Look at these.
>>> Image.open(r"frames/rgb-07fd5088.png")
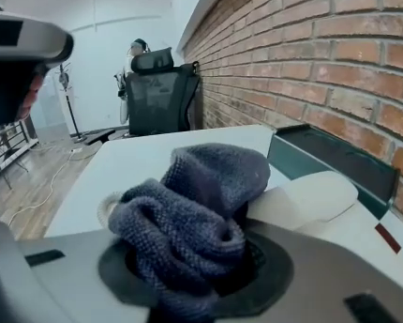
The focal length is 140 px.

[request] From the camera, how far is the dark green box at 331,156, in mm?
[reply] It's about 207 millimeters away.
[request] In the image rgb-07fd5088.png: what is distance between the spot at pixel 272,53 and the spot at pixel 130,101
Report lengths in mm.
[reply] Looks like 987 millimeters.
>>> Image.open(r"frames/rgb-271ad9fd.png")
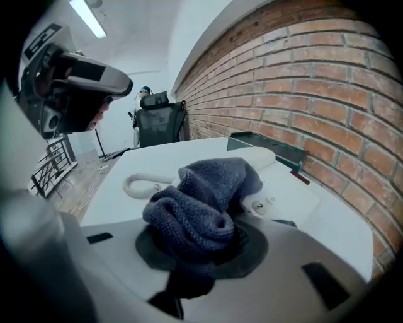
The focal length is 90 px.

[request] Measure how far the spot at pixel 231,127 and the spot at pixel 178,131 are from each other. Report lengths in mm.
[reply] Approximately 1043 millimeters.
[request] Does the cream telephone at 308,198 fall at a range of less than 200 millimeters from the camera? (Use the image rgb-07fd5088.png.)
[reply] Yes
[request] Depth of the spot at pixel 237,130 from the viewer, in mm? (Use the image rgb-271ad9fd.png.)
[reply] The spot at pixel 237,130 sits about 508 millimeters away.
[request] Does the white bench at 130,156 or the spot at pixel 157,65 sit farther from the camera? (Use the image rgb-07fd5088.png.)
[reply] The spot at pixel 157,65 is more distant.
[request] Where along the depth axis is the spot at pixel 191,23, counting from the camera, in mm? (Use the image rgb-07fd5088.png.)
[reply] Somewhere near 903 millimeters.
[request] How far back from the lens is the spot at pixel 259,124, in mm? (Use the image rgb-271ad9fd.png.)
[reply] The camera is 369 millimeters from the spot at pixel 259,124.
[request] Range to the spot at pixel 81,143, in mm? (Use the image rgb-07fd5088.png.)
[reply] It's roughly 2412 millimeters from the lens.
